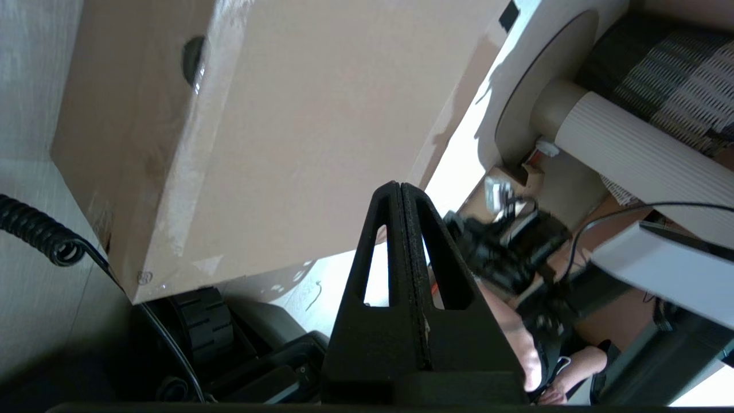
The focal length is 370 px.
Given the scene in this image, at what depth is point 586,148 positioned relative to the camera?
908 millimetres

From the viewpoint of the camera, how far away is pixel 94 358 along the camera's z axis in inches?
17.62

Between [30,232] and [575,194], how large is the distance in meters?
1.285

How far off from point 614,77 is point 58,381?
1.244m

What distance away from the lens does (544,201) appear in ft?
4.031

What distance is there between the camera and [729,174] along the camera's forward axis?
0.761 metres

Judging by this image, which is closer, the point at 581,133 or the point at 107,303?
the point at 107,303

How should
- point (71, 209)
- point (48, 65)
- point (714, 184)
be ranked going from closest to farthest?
point (48, 65), point (71, 209), point (714, 184)

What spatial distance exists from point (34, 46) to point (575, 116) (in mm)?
995

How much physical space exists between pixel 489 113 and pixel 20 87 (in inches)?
29.63

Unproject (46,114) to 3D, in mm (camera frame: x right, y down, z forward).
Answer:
(-226, -69, 263)

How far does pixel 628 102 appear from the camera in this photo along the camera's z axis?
938 millimetres

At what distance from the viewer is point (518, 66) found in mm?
740

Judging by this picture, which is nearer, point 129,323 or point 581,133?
point 129,323

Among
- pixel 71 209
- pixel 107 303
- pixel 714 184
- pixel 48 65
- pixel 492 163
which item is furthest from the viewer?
pixel 492 163

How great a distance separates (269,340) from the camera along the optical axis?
48.5 centimetres

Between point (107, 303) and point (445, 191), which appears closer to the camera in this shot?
point (107, 303)

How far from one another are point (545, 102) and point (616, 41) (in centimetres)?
25.5

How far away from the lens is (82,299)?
0.398m

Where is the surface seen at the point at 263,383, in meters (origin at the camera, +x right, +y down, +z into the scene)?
(-0.109, 0.184, 0.397)

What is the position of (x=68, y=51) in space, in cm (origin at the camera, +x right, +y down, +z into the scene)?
(-19.8, -10.7, 24.7)

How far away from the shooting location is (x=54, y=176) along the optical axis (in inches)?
11.61

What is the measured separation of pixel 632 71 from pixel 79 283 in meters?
1.189
